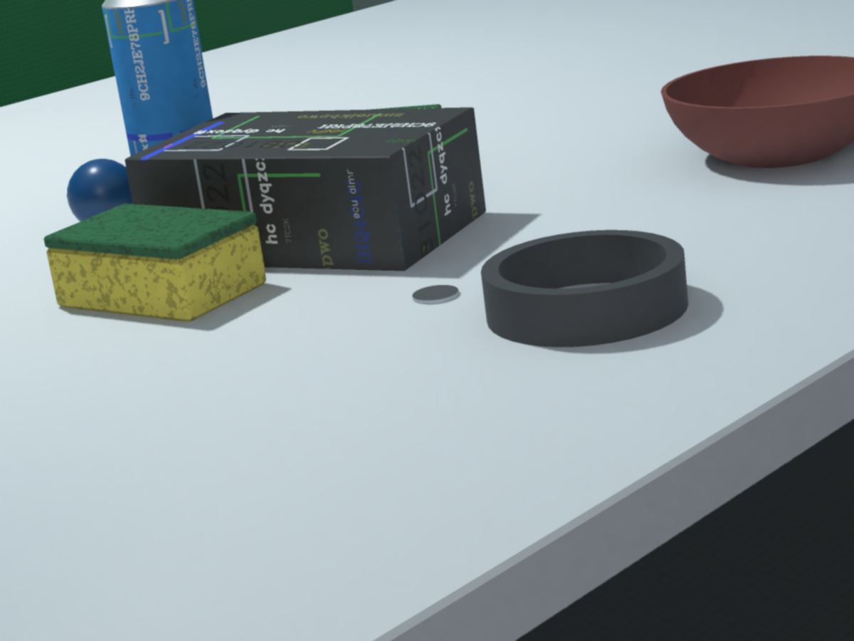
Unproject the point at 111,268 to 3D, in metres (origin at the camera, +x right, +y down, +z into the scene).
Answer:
(-0.158, -0.026, 0.828)

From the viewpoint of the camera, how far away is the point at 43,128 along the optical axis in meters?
1.327

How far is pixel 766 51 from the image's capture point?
4.113 feet

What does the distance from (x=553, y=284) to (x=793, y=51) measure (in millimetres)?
534

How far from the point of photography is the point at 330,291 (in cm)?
82.9

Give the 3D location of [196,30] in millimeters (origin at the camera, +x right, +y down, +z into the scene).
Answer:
(-137, -171, 982)

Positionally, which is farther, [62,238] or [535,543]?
[62,238]

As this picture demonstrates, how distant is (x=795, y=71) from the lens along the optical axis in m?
1.009

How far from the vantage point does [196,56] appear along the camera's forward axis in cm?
98.2

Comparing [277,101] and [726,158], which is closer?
[726,158]

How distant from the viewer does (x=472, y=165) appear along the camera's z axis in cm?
91.1

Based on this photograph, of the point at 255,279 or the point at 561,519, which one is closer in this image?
the point at 561,519

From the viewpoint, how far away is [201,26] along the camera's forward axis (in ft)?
14.486

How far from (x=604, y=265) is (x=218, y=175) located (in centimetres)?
22.0

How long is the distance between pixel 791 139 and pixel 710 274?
0.528ft

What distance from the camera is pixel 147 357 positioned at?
2.525 feet

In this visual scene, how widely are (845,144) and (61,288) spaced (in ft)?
1.432

